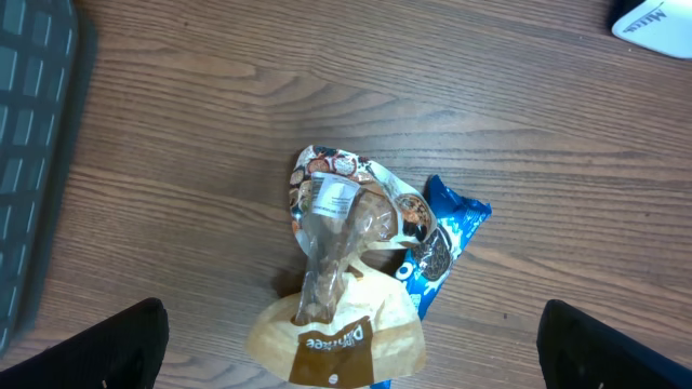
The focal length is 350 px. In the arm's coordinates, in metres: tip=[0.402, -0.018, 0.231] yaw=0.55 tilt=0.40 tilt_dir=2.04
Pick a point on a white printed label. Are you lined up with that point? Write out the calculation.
White printed label: at (335, 189)
Where the gripper would land: (338, 223)
Error right in the image ≈ -0.002 m
Error up in the image ≈ 0.027 m
Image right, in the arm's axes = (cos(yaw), sin(yaw)) = (cos(0.55), sin(0.55)) = (0.853, 0.523)
Image up, in the arm's axes = (-sin(yaw), cos(yaw)) = (-0.523, 0.853)
Move = error right * image right + error up * image up = -0.002 * (0.853, 0.523) + 0.027 * (-0.523, 0.853) = (-0.016, 0.022) m
New position = tip + move = (0.402, -0.018) + (-0.016, 0.022) = (0.386, 0.004) m
Distance to move = sqrt((-0.016)^2 + 0.022^2) = 0.027 m
Lined up (within 0.02 m)? 0.027 >= 0.02, so no
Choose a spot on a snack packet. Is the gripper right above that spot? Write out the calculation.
Snack packet: at (335, 338)
Where the gripper would land: (338, 223)
Error right in the image ≈ -0.002 m
Error up in the image ≈ -0.096 m
Image right, in the arm's axes = (cos(yaw), sin(yaw)) = (cos(0.55), sin(0.55)) = (0.853, 0.523)
Image up, in the arm's axes = (-sin(yaw), cos(yaw)) = (-0.523, 0.853)
Move = error right * image right + error up * image up = -0.002 * (0.853, 0.523) + (-0.096) * (-0.523, 0.853) = (0.049, -0.083) m
New position = tip + move = (0.402, -0.018) + (0.049, -0.083) = (0.451, -0.101) m
Distance to move = sqrt(0.049^2 + (-0.083)^2) = 0.096 m
Lined up (within 0.02 m)? 0.096 >= 0.02, so no
